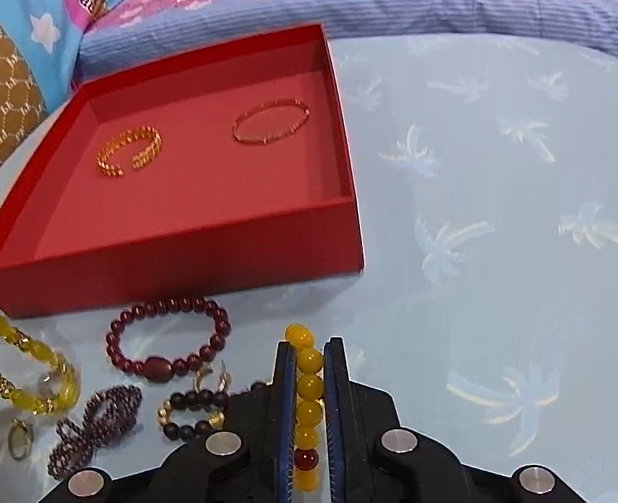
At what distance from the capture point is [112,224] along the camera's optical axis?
29.2cm

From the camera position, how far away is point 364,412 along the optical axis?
0.085 metres

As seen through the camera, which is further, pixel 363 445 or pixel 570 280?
pixel 570 280

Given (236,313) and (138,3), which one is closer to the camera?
(236,313)

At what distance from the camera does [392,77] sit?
35.5 centimetres

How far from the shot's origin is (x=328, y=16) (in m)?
0.452

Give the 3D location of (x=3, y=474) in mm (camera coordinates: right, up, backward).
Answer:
(-169, -124, -180)

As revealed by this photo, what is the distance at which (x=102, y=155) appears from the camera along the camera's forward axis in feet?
1.142

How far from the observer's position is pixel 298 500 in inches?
6.32

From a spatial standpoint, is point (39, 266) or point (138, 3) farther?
point (138, 3)

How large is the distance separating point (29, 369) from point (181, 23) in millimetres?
444

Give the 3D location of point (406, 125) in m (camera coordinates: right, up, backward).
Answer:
(0.069, 0.090, -0.304)

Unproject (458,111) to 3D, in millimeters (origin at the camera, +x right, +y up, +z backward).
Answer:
(111, 104, -307)

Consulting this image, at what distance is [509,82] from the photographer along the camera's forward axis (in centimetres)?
32.6

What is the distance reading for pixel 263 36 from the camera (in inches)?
13.93

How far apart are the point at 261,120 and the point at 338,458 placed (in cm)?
30.6

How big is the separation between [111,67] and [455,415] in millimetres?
590

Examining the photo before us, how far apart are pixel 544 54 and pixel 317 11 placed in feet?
0.826

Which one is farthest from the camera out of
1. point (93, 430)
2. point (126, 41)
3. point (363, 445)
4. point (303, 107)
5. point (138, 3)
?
point (138, 3)

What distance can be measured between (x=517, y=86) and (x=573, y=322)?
0.220 m

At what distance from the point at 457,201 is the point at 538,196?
5.1cm

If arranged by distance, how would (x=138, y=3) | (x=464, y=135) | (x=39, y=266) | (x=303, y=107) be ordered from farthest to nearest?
(x=138, y=3) > (x=303, y=107) > (x=464, y=135) > (x=39, y=266)

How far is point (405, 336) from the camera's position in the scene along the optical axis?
201mm
